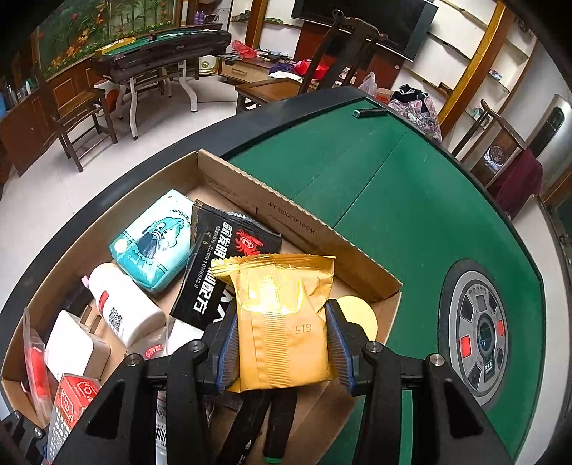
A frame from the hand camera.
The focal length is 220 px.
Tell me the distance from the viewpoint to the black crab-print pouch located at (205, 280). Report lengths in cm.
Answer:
11.7 centimeters
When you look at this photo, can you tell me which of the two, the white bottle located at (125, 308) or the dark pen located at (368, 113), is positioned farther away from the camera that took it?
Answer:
The dark pen
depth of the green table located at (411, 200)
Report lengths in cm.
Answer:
25.6 centimeters
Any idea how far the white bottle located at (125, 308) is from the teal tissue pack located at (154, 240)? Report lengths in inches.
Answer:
2.2 inches
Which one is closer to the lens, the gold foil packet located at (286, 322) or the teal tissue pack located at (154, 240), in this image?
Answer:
The gold foil packet
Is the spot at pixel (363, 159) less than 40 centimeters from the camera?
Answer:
Yes
